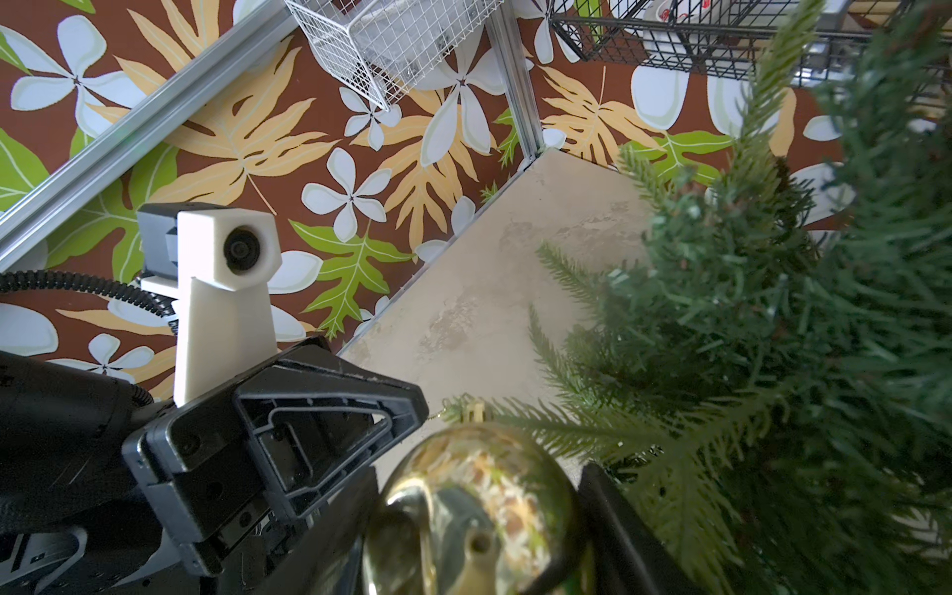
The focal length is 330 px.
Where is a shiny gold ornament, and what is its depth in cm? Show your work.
Position in the image: (477, 517)
Endpoints: (376, 509), (579, 509)
Size in the image = 579 - 376 = 203 px
Real size ≈ 4.4 cm
Depth = focal length × real size / size in the image = 330 × 4.4 / 203 = 7.2 cm
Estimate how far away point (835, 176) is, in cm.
8.9
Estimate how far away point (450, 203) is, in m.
0.70
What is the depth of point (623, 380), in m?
0.14
